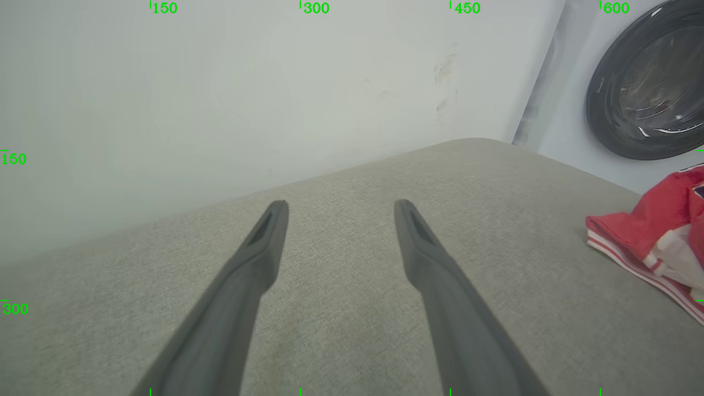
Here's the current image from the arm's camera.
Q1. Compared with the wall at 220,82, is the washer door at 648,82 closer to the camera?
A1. No.

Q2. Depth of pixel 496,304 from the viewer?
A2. ~8.1 inches.

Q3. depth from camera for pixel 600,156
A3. ~33.4 inches.

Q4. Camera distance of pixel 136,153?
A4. ~15.0 inches.

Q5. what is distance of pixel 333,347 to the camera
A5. ~6.8 inches.

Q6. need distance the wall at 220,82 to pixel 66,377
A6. ~14.8 inches.

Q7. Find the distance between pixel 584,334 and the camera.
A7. ~7.4 inches.

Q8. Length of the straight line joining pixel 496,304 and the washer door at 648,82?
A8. ~39.4 inches.

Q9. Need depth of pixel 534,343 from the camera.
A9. ~7.1 inches.

